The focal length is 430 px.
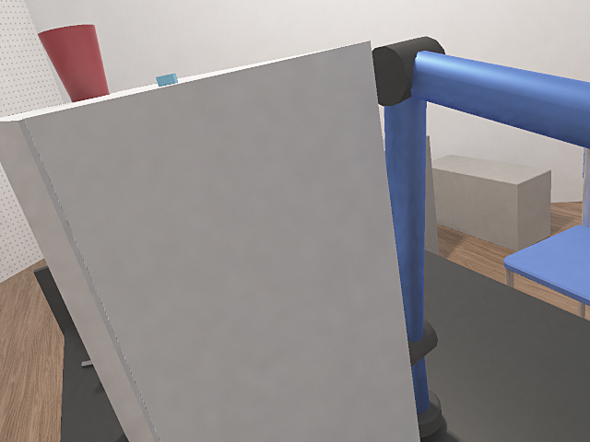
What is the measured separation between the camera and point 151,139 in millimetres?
317

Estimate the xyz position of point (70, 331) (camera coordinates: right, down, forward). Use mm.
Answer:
(-650, 319, 1252)

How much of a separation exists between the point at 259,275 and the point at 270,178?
9.1 centimetres

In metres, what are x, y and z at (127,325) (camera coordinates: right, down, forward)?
(-0.128, 0.080, 0.331)

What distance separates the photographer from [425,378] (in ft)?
2.269

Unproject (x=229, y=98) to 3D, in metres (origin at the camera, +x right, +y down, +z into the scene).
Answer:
(-0.053, -0.099, 0.349)

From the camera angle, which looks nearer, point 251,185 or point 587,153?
point 251,185

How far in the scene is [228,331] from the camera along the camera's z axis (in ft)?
1.276

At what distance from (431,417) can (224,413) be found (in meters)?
0.431

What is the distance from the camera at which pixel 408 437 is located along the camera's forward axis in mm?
610

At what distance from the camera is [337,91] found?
418 mm

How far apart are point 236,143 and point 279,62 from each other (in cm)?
8.1

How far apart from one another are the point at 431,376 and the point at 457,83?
1.956 ft

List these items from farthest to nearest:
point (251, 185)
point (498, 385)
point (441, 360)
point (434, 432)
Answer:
point (441, 360), point (498, 385), point (434, 432), point (251, 185)

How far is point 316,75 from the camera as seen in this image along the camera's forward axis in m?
0.399

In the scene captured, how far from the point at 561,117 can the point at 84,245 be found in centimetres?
38.0

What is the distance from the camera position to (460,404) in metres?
0.748

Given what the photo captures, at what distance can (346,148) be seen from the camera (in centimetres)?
43.8

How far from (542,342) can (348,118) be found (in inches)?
27.07

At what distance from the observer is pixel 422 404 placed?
2.299 feet

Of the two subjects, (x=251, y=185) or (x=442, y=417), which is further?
(x=442, y=417)

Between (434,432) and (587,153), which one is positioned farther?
(587,153)

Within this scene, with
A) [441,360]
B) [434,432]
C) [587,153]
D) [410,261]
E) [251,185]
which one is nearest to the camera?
[251,185]
